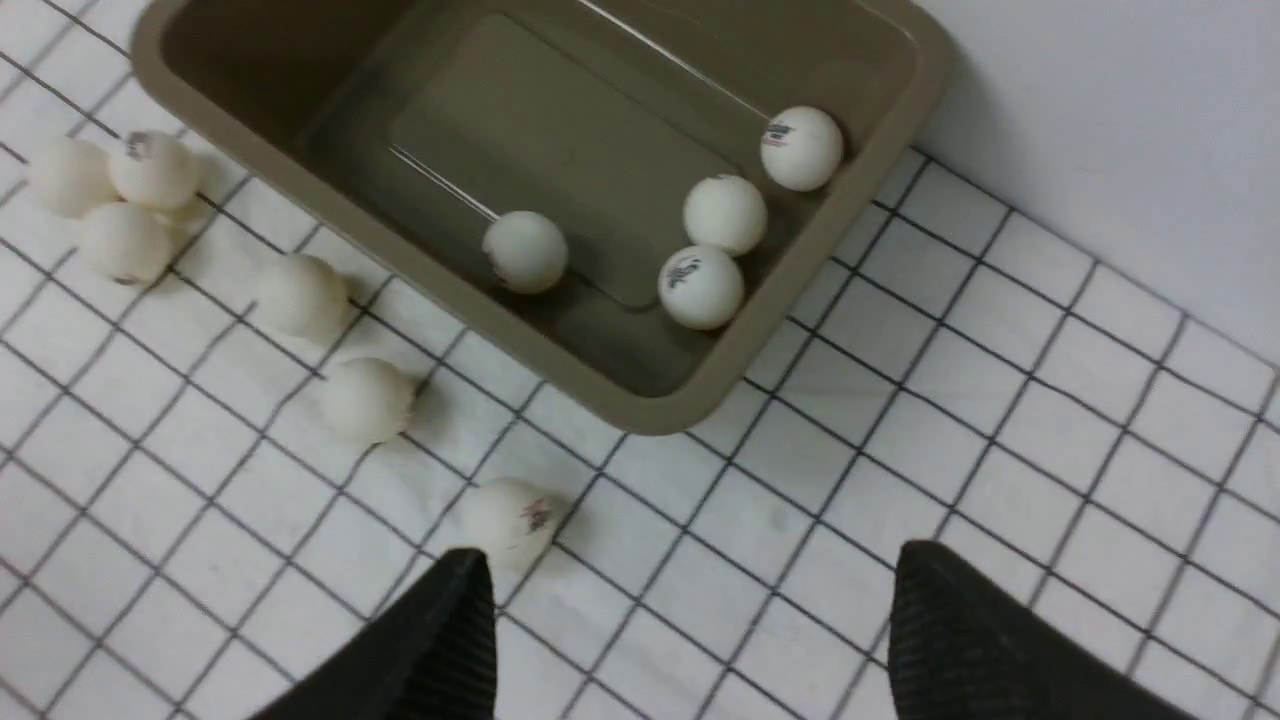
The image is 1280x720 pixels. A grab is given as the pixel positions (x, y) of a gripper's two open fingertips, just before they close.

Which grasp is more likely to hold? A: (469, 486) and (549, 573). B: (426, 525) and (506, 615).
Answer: A

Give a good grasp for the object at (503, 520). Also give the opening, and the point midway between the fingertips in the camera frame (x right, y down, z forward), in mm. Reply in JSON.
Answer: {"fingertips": [[460, 470], [569, 579]], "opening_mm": 72, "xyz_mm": [-67, 68, 417]}

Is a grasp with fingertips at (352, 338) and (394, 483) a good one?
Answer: No

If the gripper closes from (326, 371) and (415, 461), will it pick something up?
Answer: Yes

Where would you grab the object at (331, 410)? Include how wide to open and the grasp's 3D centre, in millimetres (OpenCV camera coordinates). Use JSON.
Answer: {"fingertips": [[324, 359], [438, 450]], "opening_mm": 73, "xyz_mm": [-133, 13, 433]}

